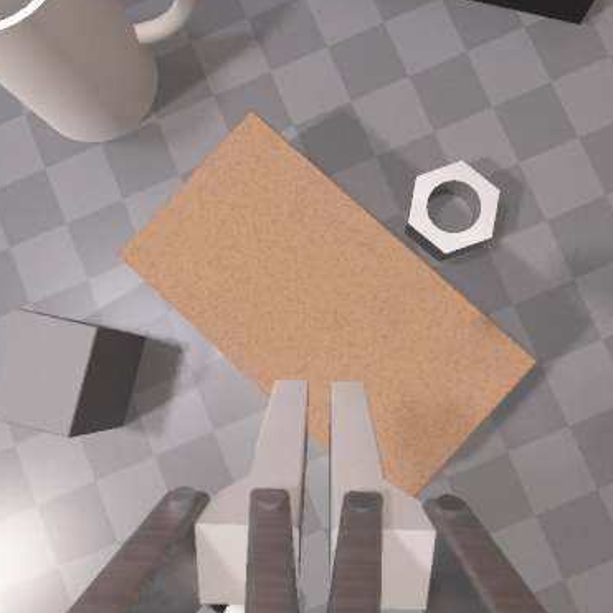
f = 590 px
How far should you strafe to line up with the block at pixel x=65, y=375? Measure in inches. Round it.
Probably 4 inches to the left.
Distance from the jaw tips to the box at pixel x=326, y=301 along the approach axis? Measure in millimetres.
The box at pixel x=326, y=301 is 95 millimetres ahead.
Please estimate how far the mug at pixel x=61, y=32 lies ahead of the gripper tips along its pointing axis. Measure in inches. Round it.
Something like 5 inches.
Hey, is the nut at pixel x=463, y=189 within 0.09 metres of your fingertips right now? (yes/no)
no
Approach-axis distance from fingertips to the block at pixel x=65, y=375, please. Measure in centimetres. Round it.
8 centimetres more.
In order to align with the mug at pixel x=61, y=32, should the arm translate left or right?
From what I can see, left.
